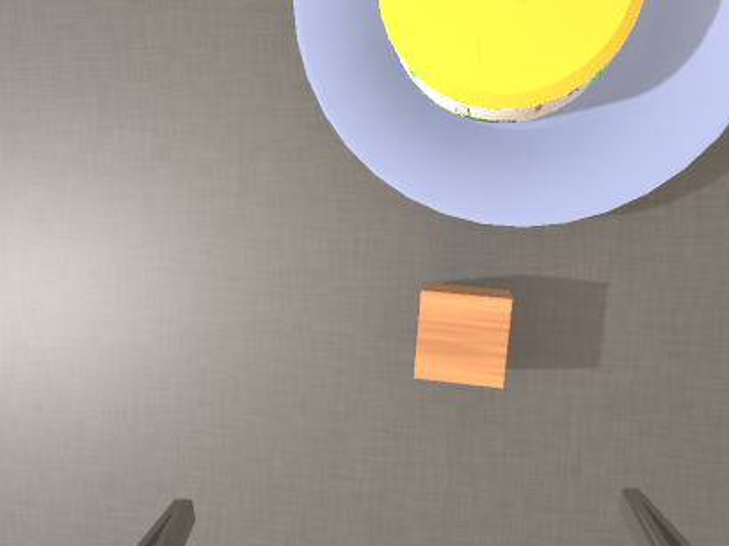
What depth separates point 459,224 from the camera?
0.809 ft

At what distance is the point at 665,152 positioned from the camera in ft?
0.702

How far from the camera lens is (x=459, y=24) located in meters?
0.202

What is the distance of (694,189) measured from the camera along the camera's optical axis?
0.753 feet

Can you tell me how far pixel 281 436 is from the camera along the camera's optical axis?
0.874 feet

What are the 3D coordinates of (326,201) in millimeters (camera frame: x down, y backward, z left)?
(-28, -256, 15)

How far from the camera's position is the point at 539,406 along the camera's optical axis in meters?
0.245

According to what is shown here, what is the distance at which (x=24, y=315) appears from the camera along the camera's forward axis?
0.286 metres

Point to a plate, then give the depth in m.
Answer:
(616, 120), 0.225 m

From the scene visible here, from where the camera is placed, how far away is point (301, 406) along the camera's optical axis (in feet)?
0.866

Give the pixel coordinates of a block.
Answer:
[463,335]
